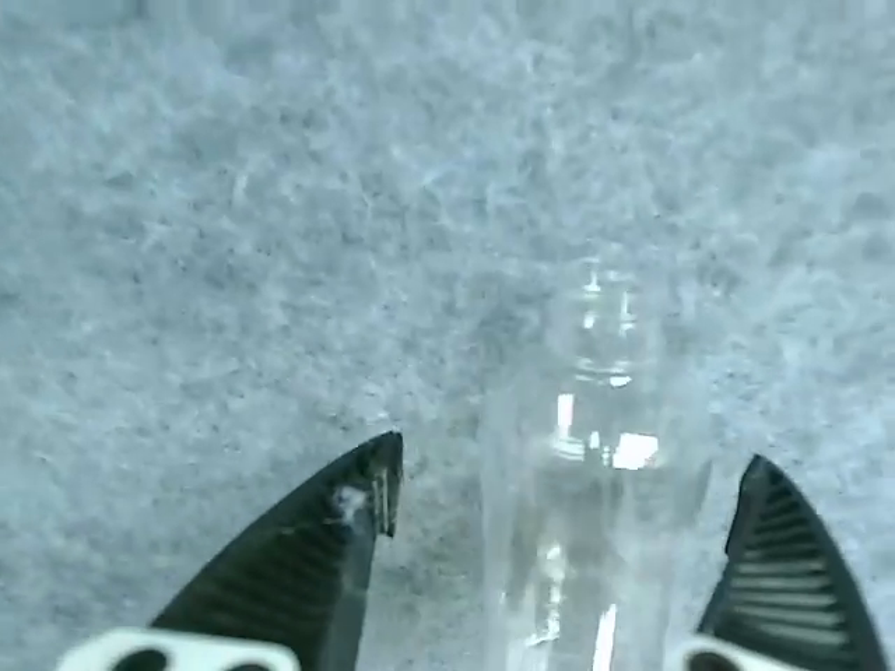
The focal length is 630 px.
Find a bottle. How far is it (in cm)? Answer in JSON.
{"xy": [592, 496], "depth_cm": 13.9}
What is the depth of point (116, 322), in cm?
13.1
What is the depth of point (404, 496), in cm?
14.8
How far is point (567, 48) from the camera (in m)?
0.10
